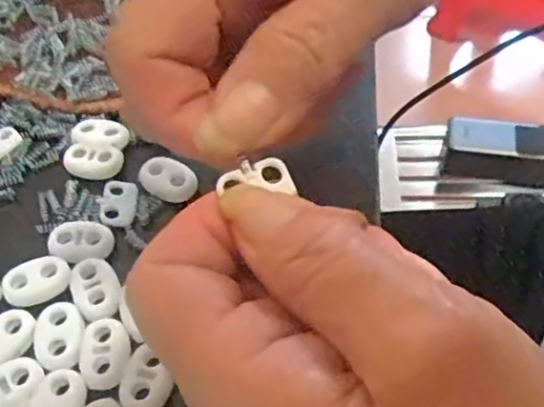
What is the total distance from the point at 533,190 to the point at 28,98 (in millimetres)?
624

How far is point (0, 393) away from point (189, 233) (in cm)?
8.7

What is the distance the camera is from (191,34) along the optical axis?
157 millimetres

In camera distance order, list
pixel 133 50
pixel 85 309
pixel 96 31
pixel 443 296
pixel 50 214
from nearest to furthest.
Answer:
pixel 443 296
pixel 133 50
pixel 85 309
pixel 50 214
pixel 96 31

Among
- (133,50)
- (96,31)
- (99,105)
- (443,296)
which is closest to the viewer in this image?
(443,296)

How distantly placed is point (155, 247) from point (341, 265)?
4.4cm

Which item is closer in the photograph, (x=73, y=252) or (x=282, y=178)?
(x=282, y=178)

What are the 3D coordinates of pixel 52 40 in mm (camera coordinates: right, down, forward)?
(-96, -71, 286)

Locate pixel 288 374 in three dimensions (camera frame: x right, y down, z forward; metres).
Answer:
(0.003, 0.032, 0.124)

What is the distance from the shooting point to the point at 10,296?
0.700ft

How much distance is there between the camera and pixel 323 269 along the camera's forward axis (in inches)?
5.13

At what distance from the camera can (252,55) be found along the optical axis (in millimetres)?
158

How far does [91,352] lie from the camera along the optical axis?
0.652 ft

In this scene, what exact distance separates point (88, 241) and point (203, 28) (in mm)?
97

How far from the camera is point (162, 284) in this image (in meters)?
0.14

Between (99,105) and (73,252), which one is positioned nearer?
(73,252)

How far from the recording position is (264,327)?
0.13 m

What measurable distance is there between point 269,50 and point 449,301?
7.3cm

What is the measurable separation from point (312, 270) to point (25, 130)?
170 mm

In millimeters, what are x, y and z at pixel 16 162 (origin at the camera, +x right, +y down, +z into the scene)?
(-97, -16, 248)

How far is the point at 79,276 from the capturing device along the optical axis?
0.21m

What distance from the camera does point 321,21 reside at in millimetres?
155

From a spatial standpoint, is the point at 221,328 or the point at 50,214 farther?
the point at 50,214
